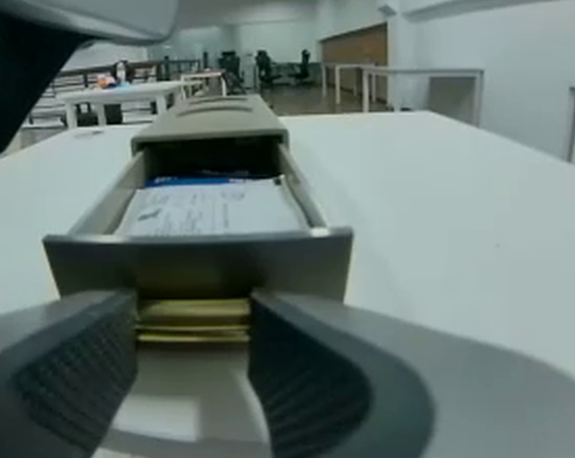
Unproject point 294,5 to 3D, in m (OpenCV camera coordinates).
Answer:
(0.343, -3.959, 4.852)

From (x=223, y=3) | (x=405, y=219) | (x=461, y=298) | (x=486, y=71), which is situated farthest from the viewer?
(x=223, y=3)

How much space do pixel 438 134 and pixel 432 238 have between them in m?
0.330

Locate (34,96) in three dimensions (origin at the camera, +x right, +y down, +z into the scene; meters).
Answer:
(-0.094, -0.045, 0.085)

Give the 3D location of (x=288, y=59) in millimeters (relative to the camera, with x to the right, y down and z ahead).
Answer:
(147, -3115, 5401)

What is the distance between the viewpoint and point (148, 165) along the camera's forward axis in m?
0.182

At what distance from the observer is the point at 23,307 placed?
0.136 metres

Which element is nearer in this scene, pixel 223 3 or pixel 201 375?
pixel 201 375

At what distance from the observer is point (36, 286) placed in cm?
15.2

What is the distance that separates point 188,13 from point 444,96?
14.801ft

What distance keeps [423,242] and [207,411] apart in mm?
165

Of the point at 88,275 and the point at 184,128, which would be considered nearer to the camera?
the point at 88,275

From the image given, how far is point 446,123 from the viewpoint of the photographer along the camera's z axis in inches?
21.48

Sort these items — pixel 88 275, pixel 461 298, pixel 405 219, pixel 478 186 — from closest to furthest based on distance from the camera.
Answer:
pixel 88 275 → pixel 461 298 → pixel 405 219 → pixel 478 186

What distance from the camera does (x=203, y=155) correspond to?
0.642 feet

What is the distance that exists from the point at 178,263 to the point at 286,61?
6.141 meters

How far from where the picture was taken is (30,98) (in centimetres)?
8.5

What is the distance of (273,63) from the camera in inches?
211.81

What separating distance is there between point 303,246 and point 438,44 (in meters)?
4.236

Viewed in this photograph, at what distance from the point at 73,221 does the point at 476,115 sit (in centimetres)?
363.1

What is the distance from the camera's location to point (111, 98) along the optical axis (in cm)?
176.3

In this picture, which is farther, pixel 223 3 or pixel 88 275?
pixel 223 3

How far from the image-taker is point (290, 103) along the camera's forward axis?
205.93 inches
